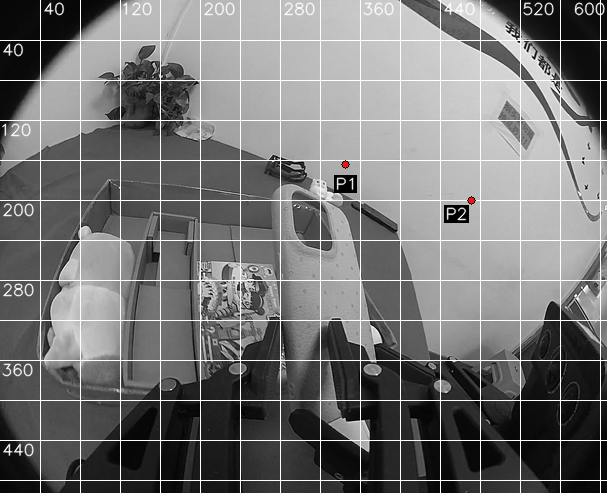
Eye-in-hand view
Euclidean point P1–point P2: 598 mm
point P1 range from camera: 875 mm
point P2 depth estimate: 818 mm
